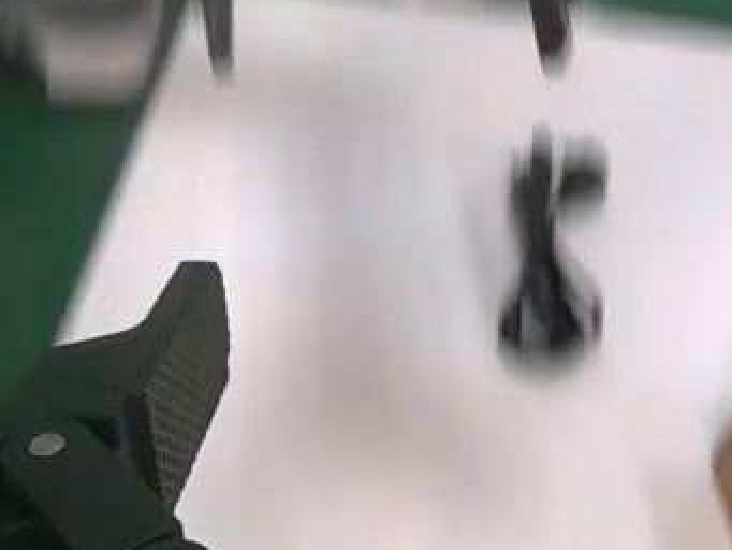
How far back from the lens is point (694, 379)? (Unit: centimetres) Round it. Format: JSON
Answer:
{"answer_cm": 53}
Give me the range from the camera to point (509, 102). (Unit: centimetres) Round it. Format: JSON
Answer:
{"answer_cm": 70}
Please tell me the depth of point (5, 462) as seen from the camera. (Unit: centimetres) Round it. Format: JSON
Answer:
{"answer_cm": 10}
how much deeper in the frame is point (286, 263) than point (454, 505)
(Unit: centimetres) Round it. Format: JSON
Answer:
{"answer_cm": 11}
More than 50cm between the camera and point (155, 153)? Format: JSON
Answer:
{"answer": true}
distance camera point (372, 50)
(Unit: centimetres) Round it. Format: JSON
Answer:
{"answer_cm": 75}
